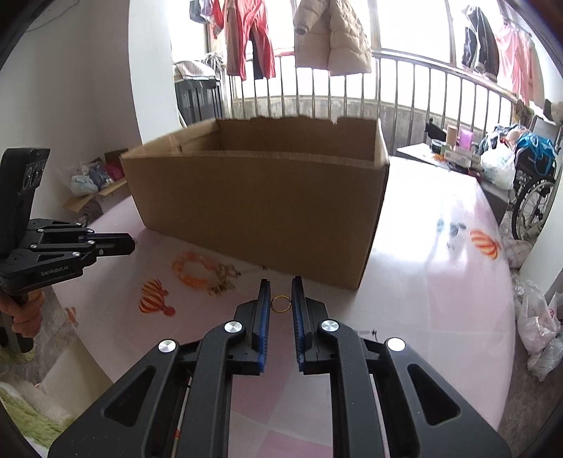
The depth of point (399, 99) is 135.6 cm.
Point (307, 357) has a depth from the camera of 6.7 cm.
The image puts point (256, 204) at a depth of 15.9 cm.
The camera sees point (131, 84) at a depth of 66.4 cm.
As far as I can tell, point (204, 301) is 17.9 cm from the camera.
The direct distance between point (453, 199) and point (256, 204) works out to 36.0 cm.
